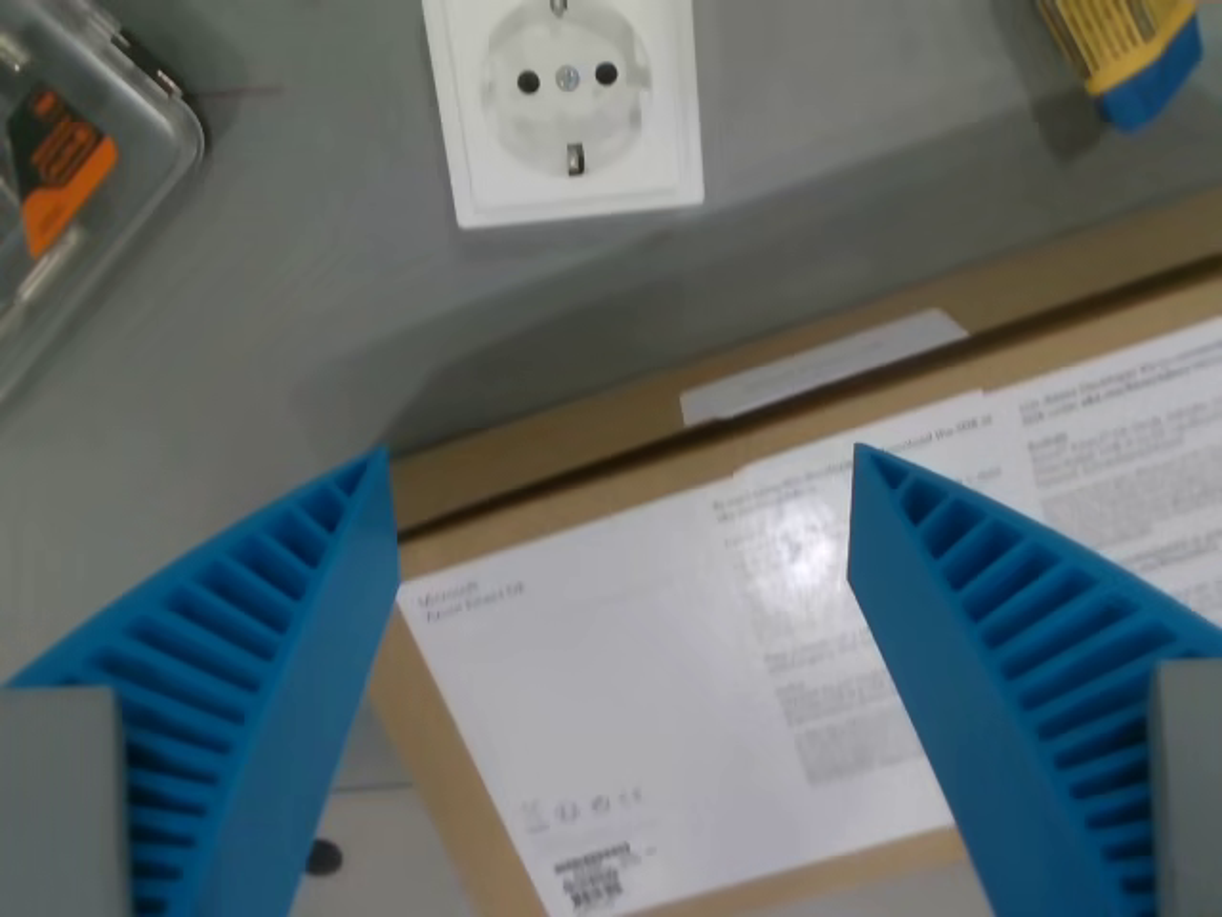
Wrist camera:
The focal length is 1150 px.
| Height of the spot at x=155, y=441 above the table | 0.000 m. |
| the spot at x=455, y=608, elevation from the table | 0.063 m. |
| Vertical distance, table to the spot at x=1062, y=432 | 0.062 m. |
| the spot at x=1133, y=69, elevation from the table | 0.032 m. |
